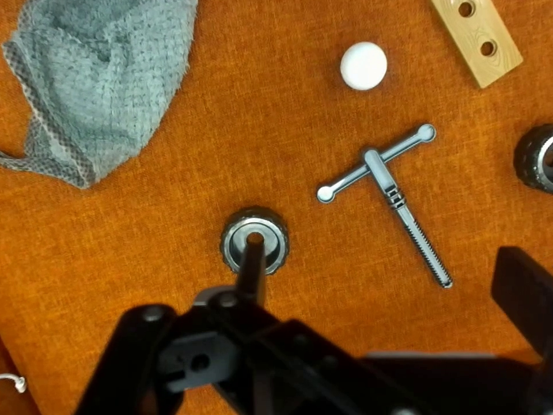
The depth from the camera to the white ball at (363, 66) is 32.3 centimetres.
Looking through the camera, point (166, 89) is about 33.0 centimetres away.
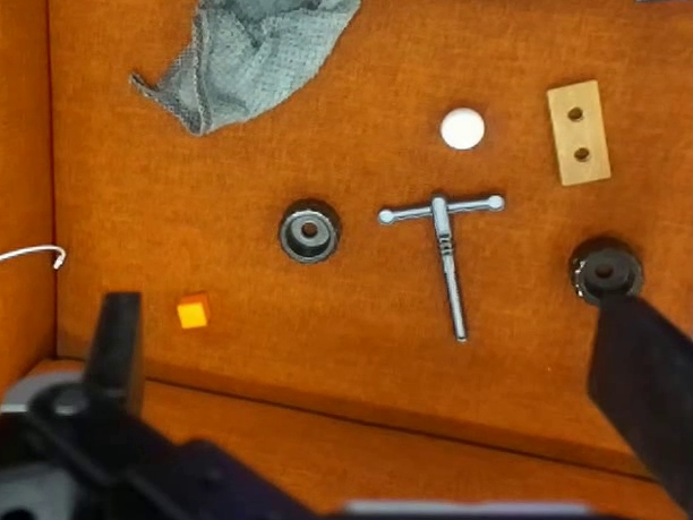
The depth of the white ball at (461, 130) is 75.7 centimetres.
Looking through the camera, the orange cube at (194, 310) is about 87.2 centimetres away.
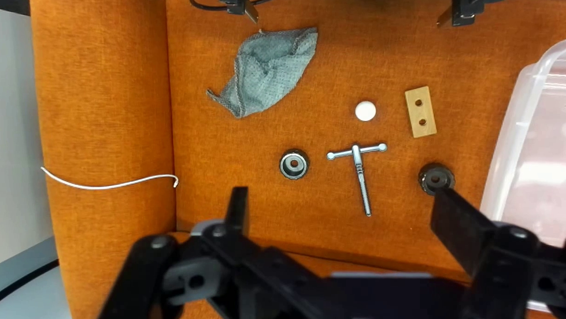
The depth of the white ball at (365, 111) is 62.4 centimetres.
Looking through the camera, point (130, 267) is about 9.6 centimetres away.
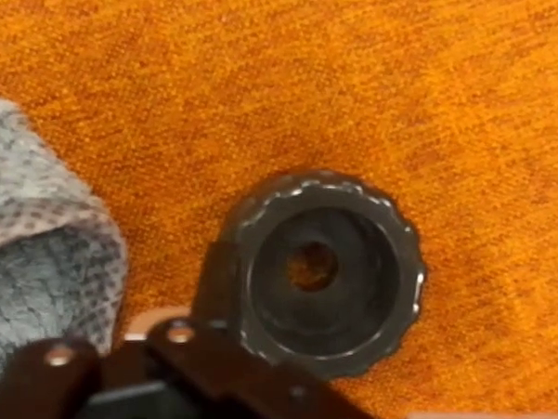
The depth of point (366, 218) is 18.2 centimetres.
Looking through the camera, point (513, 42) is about 21.1 centimetres away.
